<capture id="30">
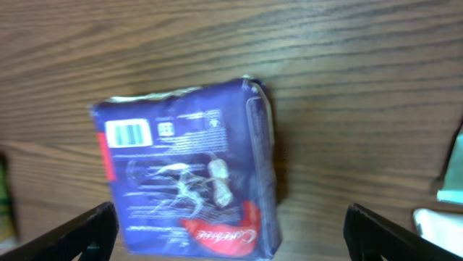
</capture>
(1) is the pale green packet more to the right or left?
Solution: right
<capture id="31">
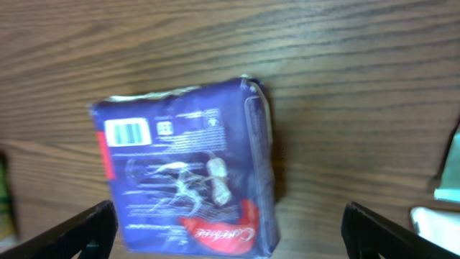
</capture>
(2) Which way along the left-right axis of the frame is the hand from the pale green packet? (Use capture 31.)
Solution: left
